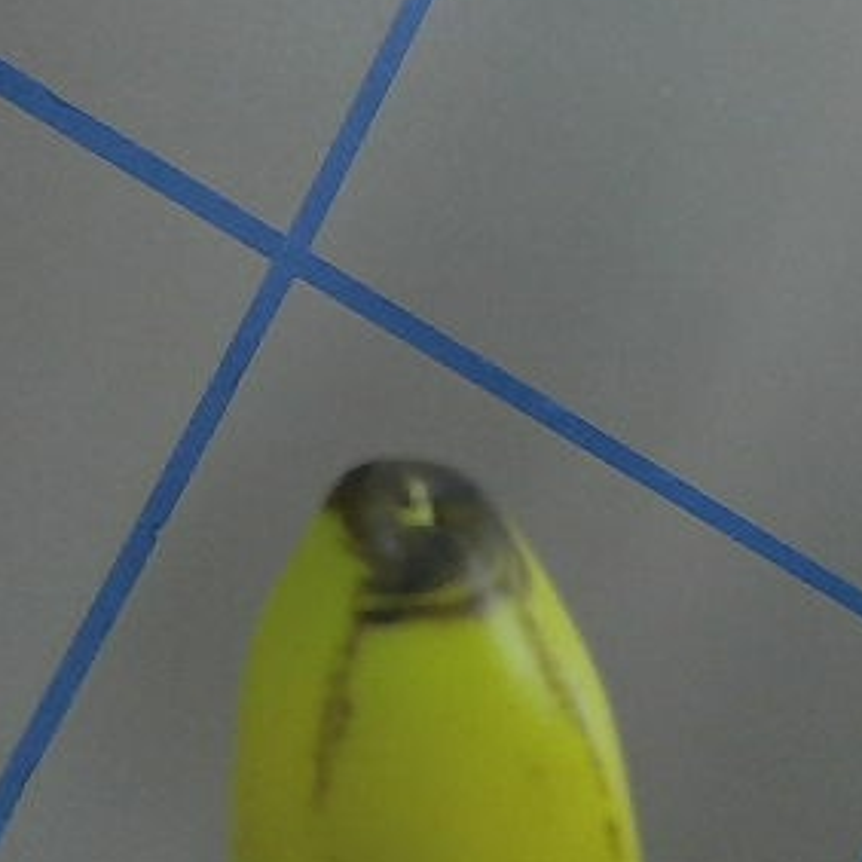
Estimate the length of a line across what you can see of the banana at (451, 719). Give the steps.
True size ≈ 4.4 cm
Opposite edges: (239, 719), (612, 719)
Size in pixels = 612 - 239 = 373 px
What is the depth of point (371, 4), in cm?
50.0
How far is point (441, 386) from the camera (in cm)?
52.3
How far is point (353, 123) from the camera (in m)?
0.50
